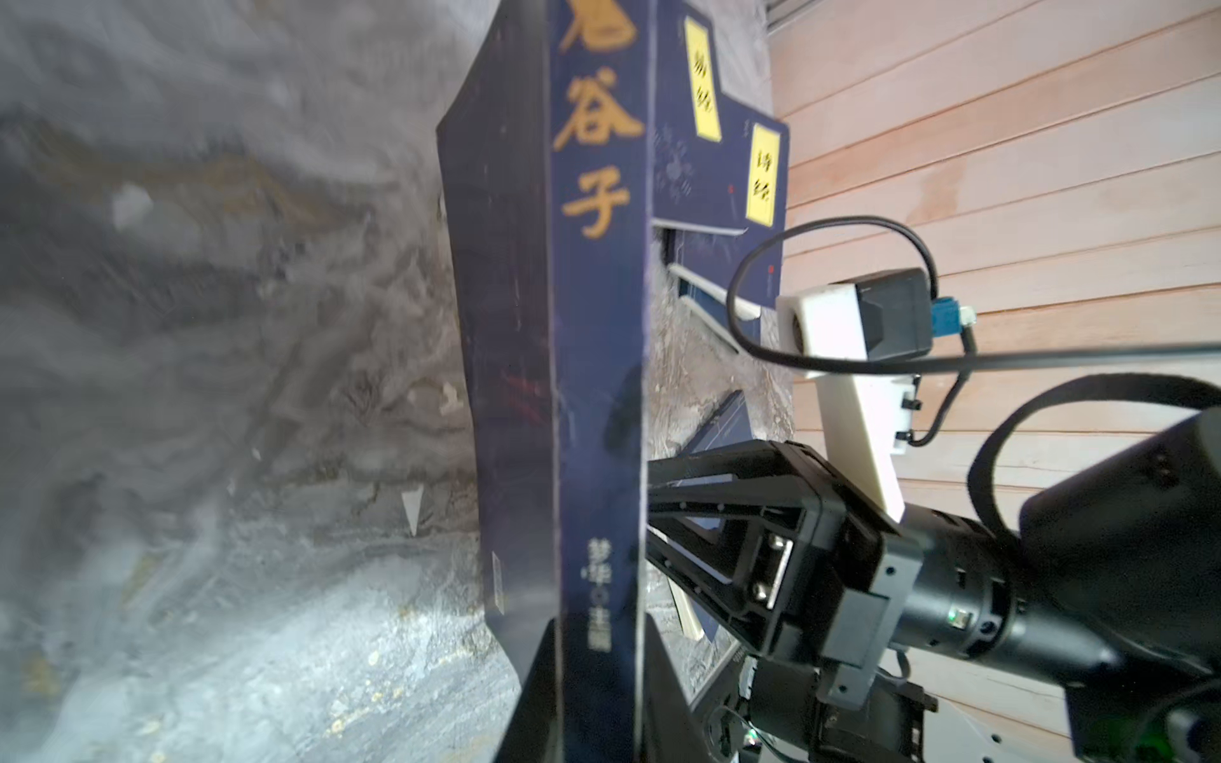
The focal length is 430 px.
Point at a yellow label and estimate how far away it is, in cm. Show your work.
Location: (765, 141)
Edge pixels: (758, 222), (767, 128)
Apparent size = √((767 - 758)² + (222 - 128)²) = 94 px
True size ≈ 9.1 cm
Distance = focal length × true size / apparent size = 430 × 9.1 / 94 = 41.6 cm
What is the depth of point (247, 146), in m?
0.150
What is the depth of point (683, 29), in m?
0.352
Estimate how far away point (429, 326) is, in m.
0.197
